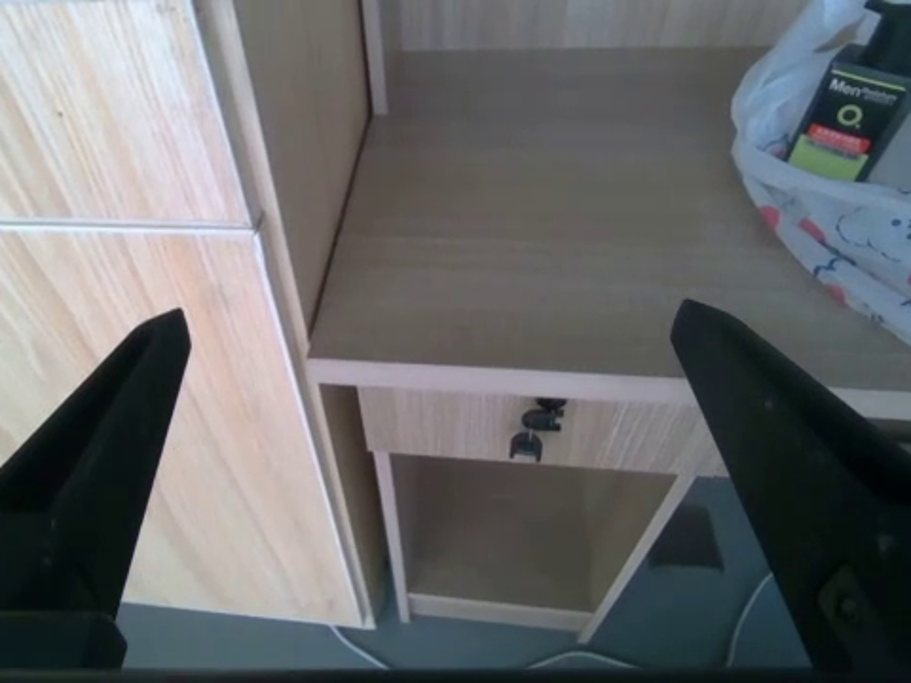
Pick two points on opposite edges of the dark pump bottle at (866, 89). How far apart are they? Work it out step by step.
Real size ≈ 5.8 cm
Edge pixels: (830, 68), (905, 113)
Size in the image = √((905 − 830)² + (113 − 68)²) = 87 px
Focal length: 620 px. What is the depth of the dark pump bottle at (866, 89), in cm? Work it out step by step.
Depth = focal length × real size ÷ size in the image = 620 × 5.8 ÷ 87 = 41.3 cm
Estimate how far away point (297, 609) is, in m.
0.84
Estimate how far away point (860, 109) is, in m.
0.44
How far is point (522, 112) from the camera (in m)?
0.60
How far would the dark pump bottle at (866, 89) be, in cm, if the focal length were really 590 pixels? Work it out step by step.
Depth = focal length × real size ÷ size in the image = 590 × 5.8 ÷ 87 = 39.3 cm
